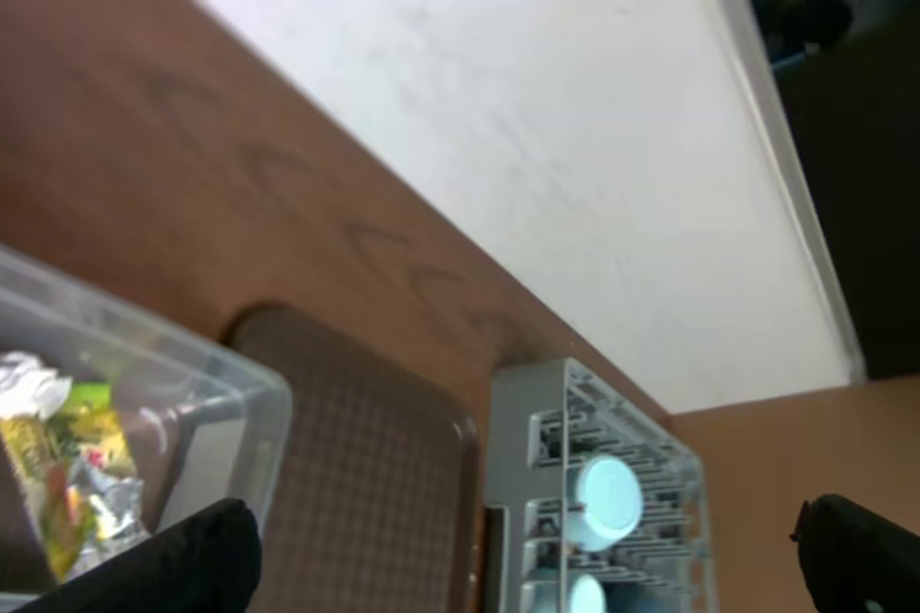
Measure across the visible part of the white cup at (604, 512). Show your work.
Actual size: about 10.7 cm
Edge pixels: (603, 550), (606, 455)
Size in the image = sqrt((606 - 603)^2 + (550 - 455)^2) = 95 px
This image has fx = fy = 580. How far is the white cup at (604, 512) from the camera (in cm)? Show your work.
Distance = focal length * actual size / size in the image = 580 * 10.7 / 95 = 65.3 cm
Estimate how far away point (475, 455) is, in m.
0.63
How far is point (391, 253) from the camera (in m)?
0.61
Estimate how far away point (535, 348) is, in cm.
82.0
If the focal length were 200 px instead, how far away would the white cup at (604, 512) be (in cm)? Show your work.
Distance = focal length * actual size / size in the image = 200 * 10.7 / 95 = 22.5 cm
